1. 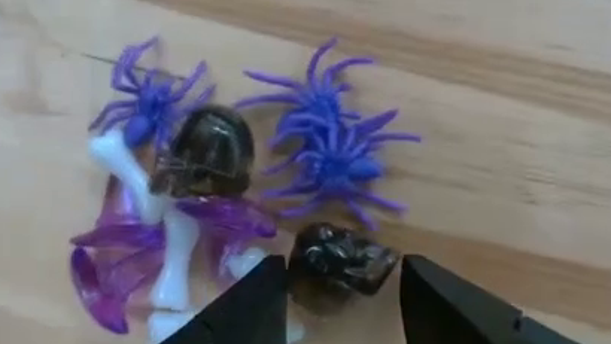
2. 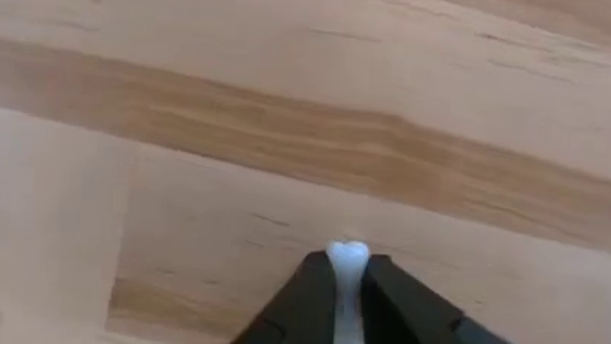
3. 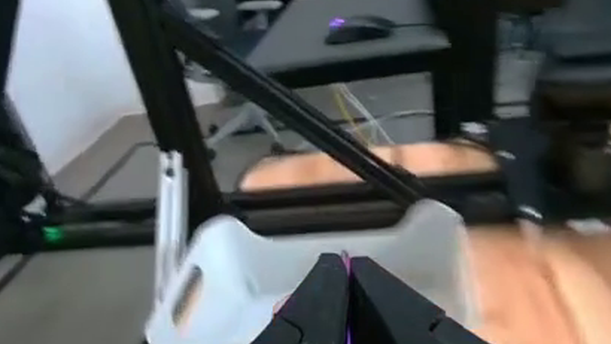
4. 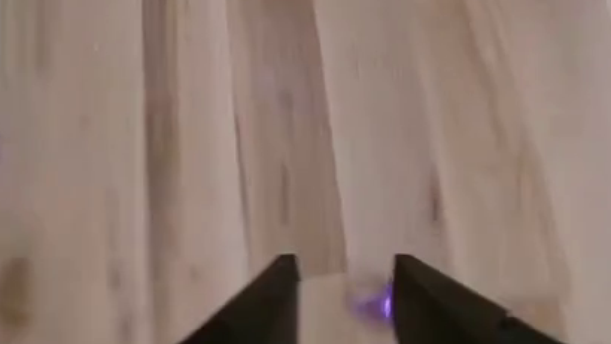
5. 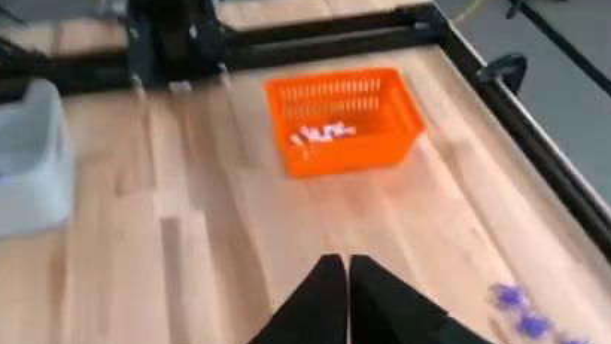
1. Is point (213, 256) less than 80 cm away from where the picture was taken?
Yes
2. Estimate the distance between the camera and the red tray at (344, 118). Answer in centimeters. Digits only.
58.2
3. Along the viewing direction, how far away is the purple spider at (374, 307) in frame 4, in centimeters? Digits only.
19.6
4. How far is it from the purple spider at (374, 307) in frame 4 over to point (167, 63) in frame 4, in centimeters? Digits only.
15.1
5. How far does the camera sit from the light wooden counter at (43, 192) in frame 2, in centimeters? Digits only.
9.6
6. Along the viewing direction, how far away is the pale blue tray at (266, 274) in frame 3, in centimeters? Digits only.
40.2
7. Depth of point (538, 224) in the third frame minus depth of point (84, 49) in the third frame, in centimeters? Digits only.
-266.4
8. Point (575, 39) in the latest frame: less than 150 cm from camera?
No
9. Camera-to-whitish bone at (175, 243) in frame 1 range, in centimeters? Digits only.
11.6
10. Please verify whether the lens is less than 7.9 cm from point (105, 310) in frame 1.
No
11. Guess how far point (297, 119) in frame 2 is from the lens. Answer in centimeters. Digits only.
9.7
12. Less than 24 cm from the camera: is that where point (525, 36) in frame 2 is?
Yes
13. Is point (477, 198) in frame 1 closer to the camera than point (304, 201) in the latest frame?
Yes
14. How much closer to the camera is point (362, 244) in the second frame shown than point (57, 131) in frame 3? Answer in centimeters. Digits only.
280.9
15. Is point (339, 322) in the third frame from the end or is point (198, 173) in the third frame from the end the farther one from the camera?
point (198, 173) in the third frame from the end
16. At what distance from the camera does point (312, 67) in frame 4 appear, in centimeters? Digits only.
23.0
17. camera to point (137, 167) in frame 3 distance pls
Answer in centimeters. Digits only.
288.0
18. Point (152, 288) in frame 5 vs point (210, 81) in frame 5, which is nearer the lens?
point (152, 288) in frame 5
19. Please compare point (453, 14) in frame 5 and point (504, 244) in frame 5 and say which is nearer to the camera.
point (504, 244) in frame 5
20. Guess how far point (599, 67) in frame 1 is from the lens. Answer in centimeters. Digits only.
10.4
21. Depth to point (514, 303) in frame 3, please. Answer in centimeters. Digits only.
35.9
